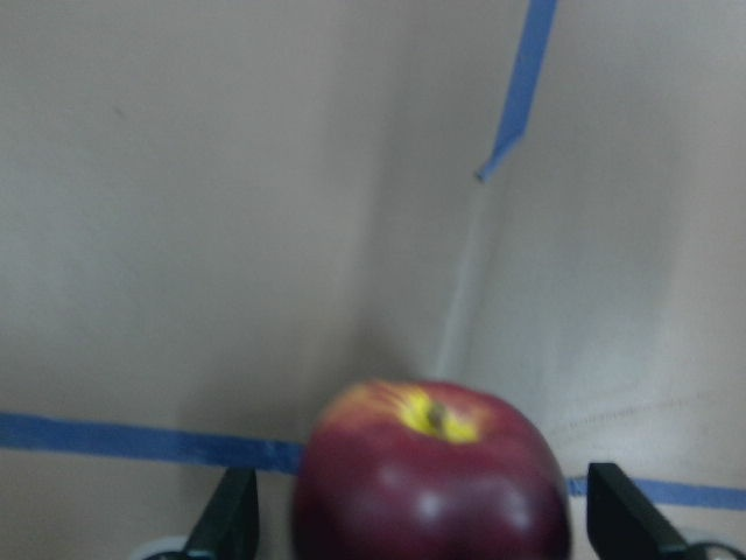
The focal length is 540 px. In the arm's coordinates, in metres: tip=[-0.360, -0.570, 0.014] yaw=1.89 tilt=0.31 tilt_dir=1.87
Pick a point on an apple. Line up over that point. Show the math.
Apple: pixel (426, 469)
Where the gripper would land: (418, 476)
Gap right in the picture ≈ -0.004 m
Gap up in the picture ≈ 0.009 m
Picture right, in the arm's axes = (cos(yaw), sin(yaw)) = (cos(1.89), sin(1.89)) = (-0.314, 0.949)
Picture up, in the arm's axes = (-sin(yaw), cos(yaw)) = (-0.949, -0.314)
Move = gap right × picture right + gap up × picture up = -0.004 × (-0.314, 0.949) + 0.009 × (-0.949, -0.314) = (-0.007, -0.007) m
New position = tip + move = (-0.360, -0.570) + (-0.007, -0.007) = (-0.367, -0.577) m
Distance to move = √((-0.007)² + (-0.007)²) = 0.010 m
Already lined up (within 0.02 m)? 0.010 < 0.02, so yes
